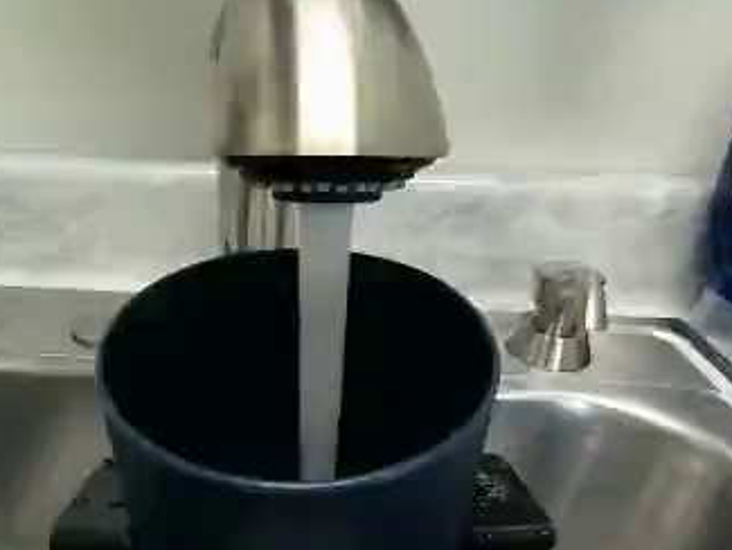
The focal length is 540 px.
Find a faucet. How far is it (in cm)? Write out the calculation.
Pixel: (568, 289)
Edges: (543, 368), (583, 264)
Apparent size = sqrt((583 - 543)^2 + (368 - 264)^2) = 111 px
Real size ≈ 6.7 cm
Depth = focal length * real size / apparent size = 540 * 6.7 / 111 = 32.6 cm
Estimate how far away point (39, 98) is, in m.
0.403
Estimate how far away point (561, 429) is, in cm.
32.5
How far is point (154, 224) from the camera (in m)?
0.421
